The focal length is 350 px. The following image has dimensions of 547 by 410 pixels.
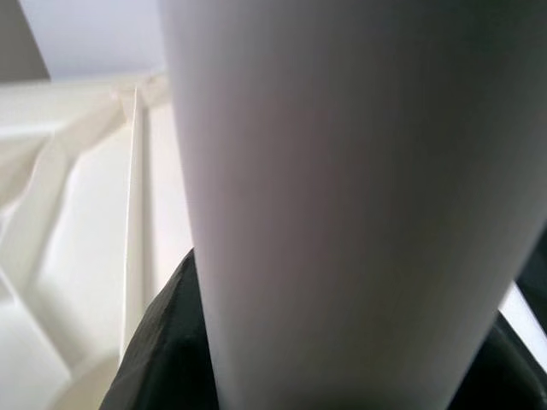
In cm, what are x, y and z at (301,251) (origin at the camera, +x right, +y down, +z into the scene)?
(0.4, 0.7, 4.9)

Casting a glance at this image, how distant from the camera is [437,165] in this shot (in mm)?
43

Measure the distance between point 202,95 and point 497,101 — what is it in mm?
36

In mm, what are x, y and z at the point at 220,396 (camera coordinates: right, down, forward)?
(-10, 36, 64)

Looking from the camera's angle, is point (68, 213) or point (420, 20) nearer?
point (420, 20)

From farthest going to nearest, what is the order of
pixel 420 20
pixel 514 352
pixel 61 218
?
1. pixel 61 218
2. pixel 514 352
3. pixel 420 20

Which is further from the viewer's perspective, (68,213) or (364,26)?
(68,213)

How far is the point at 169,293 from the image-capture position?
6.4 centimetres

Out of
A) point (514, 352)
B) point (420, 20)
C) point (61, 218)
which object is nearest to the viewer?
point (420, 20)

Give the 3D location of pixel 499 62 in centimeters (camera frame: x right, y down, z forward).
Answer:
(2.5, -1.5, 3.9)

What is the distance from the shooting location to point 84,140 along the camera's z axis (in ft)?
1.09

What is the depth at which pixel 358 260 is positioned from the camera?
0.05 m

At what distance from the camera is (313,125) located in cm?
4.2

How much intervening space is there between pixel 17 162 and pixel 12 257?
14.5cm

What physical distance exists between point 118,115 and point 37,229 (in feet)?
0.64

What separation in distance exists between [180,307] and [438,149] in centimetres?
4.9

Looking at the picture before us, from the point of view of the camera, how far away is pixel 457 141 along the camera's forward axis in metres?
0.04

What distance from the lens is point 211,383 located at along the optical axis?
0.06 metres

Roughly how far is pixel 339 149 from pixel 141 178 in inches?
9.73

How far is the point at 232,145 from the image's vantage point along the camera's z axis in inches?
1.84

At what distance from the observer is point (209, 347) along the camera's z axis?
0.203 feet
